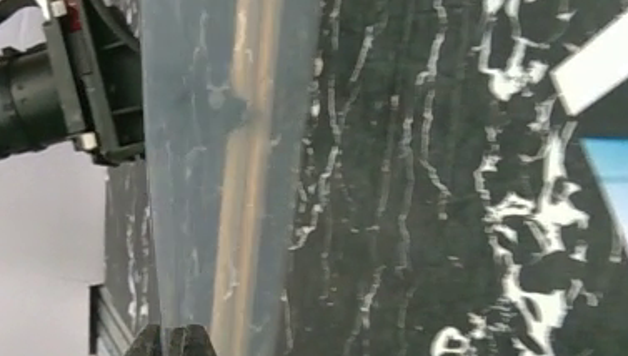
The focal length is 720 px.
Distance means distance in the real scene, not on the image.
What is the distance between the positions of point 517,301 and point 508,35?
9.5cm

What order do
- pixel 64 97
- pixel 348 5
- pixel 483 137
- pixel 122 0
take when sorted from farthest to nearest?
pixel 122 0
pixel 64 97
pixel 348 5
pixel 483 137

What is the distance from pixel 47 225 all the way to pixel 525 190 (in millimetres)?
654

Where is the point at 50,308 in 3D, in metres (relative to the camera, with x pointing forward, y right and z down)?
(0.828, -0.318, 0.157)

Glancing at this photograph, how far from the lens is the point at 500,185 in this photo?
0.28m

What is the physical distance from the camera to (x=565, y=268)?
25.2 cm

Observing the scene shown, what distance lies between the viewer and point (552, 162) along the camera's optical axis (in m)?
0.26

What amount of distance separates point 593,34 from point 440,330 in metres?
0.13

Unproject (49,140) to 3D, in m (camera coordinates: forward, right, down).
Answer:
(0.420, -0.159, -0.023)

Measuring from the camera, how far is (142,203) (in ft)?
2.20

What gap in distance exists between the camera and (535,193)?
0.26 metres

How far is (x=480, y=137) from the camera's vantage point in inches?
11.27

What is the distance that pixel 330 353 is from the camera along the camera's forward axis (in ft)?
1.25

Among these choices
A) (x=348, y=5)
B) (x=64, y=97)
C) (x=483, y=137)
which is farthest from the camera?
(x=64, y=97)

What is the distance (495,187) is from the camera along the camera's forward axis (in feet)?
0.92

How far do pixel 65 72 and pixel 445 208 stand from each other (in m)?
0.23

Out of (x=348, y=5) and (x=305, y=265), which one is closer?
(x=348, y=5)

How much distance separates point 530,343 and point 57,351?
0.72m

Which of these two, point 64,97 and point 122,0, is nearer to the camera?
point 64,97

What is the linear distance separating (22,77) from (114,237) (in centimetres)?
38.7

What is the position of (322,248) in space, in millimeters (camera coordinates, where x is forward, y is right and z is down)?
(389, 3, 38)

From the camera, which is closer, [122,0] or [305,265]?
[305,265]

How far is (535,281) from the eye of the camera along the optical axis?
264 millimetres
